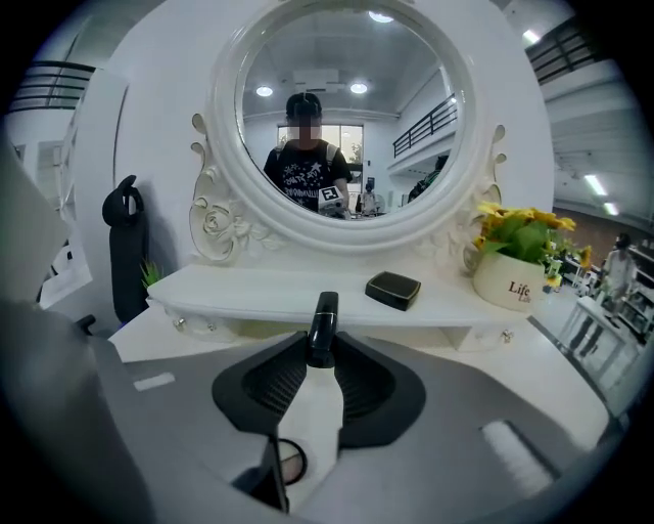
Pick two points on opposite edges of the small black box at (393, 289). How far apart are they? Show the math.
Actual size ≈ 6.6 cm
Edge pixels: (368, 281), (415, 297)
Size in the image = √((415 - 368)² + (297 - 281)²) = 50 px
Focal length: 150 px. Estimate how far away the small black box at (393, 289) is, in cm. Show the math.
Distance from the camera = focal length · actual size / size in the image = 150 · 6.6 / 50 = 19.8 cm
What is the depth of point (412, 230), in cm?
22.7
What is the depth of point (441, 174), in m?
0.230
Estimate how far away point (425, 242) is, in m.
0.243
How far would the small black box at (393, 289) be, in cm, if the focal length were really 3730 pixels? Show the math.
Distance from the camera = focal length · actual size / size in the image = 3730 · 6.6 / 50 = 492.4 cm
